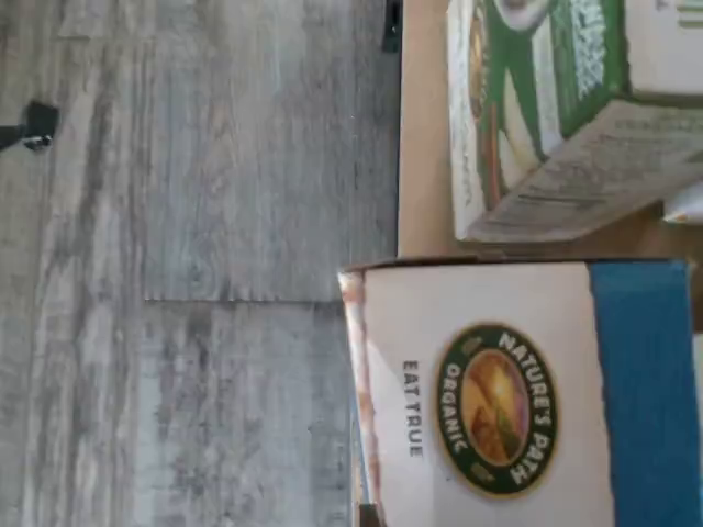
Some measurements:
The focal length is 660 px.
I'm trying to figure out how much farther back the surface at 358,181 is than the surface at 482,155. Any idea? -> Around 16.7 cm deeper.
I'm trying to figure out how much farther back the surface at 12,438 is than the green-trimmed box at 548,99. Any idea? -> Around 22.6 cm deeper.
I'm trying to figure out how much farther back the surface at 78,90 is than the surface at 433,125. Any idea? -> Around 8.8 cm deeper.
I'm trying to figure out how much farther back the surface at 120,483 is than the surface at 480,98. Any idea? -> Around 14.1 cm deeper.
